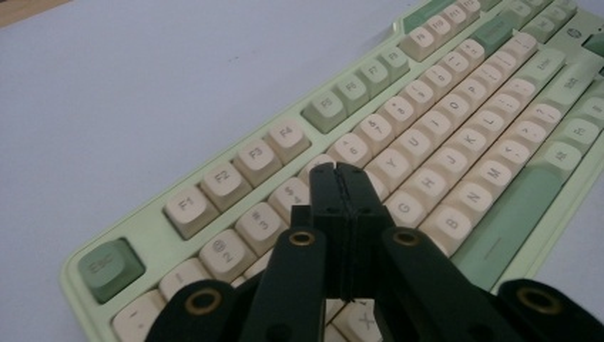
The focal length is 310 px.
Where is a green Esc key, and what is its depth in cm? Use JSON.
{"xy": [110, 267], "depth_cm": 11.8}
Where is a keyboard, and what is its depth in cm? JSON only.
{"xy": [462, 111], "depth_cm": 17.0}
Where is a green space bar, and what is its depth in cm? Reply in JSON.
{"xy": [483, 257], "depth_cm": 12.8}
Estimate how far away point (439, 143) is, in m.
0.162
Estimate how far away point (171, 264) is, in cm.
12.8
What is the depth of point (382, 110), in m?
0.166
